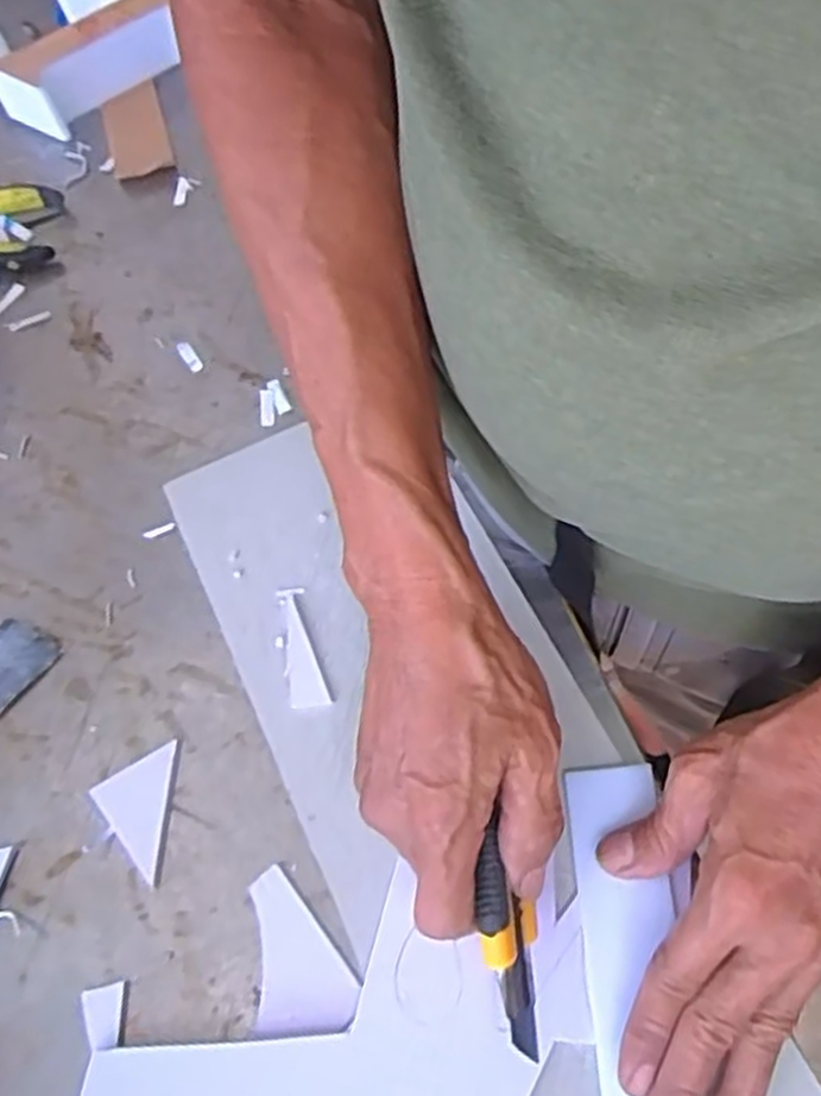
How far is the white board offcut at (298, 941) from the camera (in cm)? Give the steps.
Endpoints: (277, 864), (282, 1037)
Actual size ≈ 7.1 cm
Apparent size = sqrt((282 - 277)^2 + (1037 - 864)^2) = 173 px
Focal length ≈ 900 px
Depth = focal length * actual size / apparent size = 900 * 7.1 / 173 = 36.9 cm
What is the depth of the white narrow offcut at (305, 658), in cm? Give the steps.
Endpoints: (297, 592), (309, 710)
Actual size ≈ 5.7 cm
Apparent size = sqrt((309 - 297)^2 + (710 - 592)^2) = 119 px
Depth = focal length * actual size / apparent size = 900 * 5.7 / 119 = 43.1 cm
